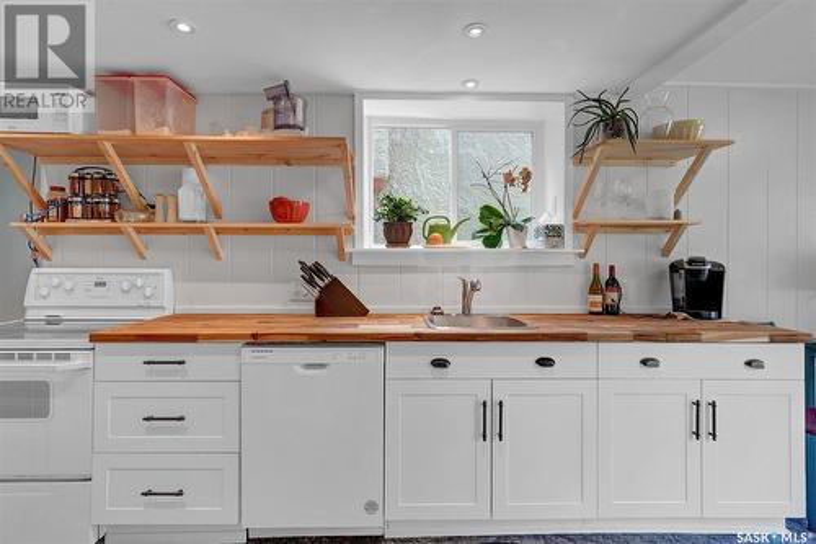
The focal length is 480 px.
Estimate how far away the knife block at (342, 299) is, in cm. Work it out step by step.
Endpoints: (314, 309), (369, 309)
True size ≈ 27.5 cm
Apparent size = 369 - 314 = 55 px
Depth = focal length × true size / apparent size = 480 × 27.5 / 55 = 240.0 cm
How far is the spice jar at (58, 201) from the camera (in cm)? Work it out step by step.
Endpoints: (57, 185), (57, 221)
True size ≈ 17.9 cm
Apparent size = 221 - 185 = 36 px
Depth = focal length × true size / apparent size = 480 × 17.9 / 36 = 238.7 cm
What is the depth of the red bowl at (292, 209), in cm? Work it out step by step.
Endpoints: (268, 209), (310, 209)
True size ≈ 20.2 cm
Apparent size = 310 - 268 = 42 px
Depth = focal length × true size / apparent size = 480 × 20.2 / 42 = 230.9 cm
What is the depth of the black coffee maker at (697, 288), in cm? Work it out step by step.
Endpoints: (698, 256), (698, 318)
True size ≈ 30.7 cm
Apparent size = 318 - 256 = 62 px
Depth = focal length × true size / apparent size = 480 × 30.7 / 62 = 237.7 cm
